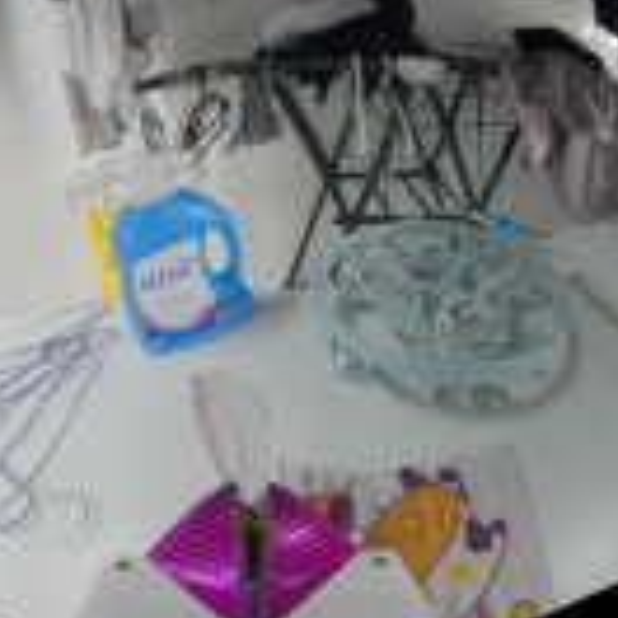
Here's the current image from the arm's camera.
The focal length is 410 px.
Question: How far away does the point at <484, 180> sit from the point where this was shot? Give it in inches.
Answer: About 61.7 in

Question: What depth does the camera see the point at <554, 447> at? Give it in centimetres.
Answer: About 33.2 cm

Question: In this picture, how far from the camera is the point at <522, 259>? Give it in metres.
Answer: About 0.496 m

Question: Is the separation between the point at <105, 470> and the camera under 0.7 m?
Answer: Yes

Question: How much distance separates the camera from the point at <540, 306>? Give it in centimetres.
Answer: About 46.6 cm

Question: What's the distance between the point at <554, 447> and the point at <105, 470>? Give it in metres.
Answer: About 0.441 m

